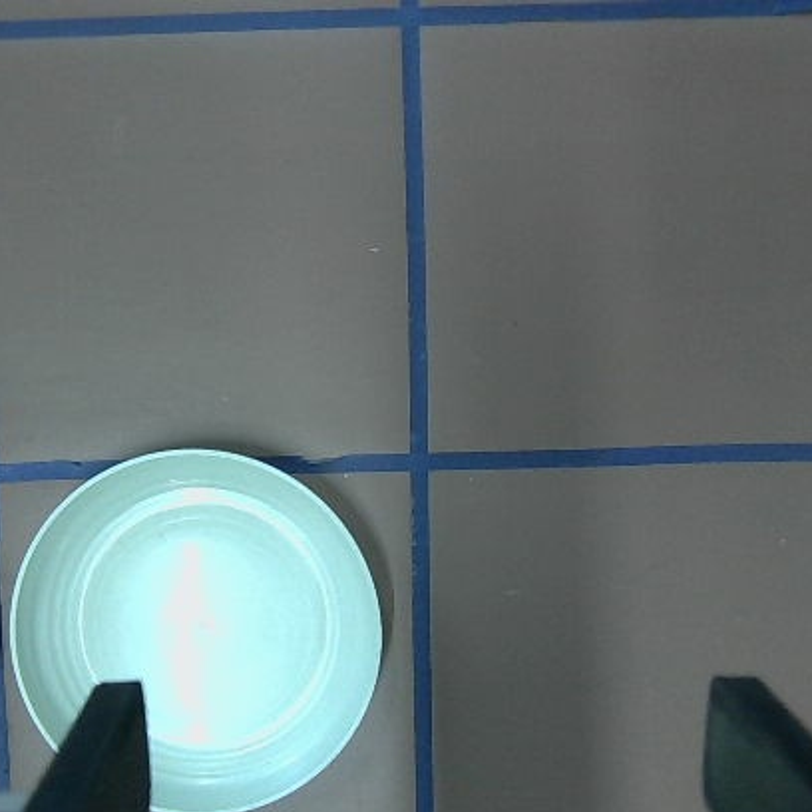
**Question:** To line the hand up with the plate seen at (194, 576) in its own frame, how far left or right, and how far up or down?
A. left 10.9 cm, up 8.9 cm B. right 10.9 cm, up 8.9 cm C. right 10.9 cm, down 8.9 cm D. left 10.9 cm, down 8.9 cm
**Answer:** D

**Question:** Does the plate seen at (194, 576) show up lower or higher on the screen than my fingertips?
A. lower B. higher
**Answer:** B

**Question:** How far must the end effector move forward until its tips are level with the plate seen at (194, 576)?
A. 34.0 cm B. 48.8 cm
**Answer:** A

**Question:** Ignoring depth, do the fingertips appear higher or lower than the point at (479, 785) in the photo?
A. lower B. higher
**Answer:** B

